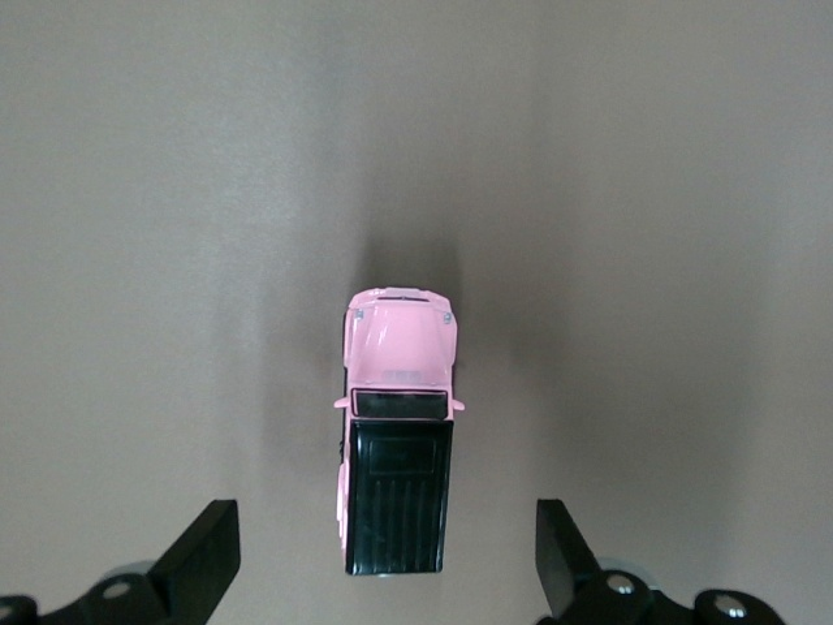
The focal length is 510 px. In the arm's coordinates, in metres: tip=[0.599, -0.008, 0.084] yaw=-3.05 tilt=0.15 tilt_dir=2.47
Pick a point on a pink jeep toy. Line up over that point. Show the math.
Pink jeep toy: at (400, 404)
Going straight down, the gripper lands at: (383, 449)
Offset right in the image ≈ 0.007 m
Offset up in the image ≈ 0.015 m
Image right, in the arm's axes = (cos(yaw), sin(yaw)) = (cos(-3.05), sin(-3.05)) = (-0.996, -0.091)
Image up, in the arm's axes = (-sin(yaw), cos(yaw)) = (0.091, -0.996)
Move = offset right * image right + offset up * image up = 0.007 * (-0.996, -0.091) + 0.015 * (0.091, -0.996) = (-0.006, -0.016) m
Goal = tip + move = (0.599, -0.008) + (-0.006, -0.016) = (0.593, -0.024) m
Length of the move = sqrt((-0.006)^2 + (-0.016)^2) = 0.017 m
Already lined up (within 0.02 m)? 0.017 < 0.02, so yes
